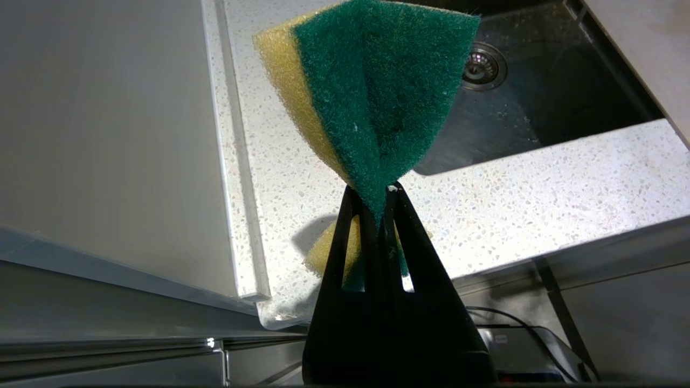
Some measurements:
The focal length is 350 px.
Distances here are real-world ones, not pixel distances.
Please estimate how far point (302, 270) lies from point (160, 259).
about 147 millimetres
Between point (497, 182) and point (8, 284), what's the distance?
about 340 millimetres
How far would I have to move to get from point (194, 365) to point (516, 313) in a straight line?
about 1040 millimetres
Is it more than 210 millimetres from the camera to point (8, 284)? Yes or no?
no
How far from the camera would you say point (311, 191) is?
about 338 millimetres
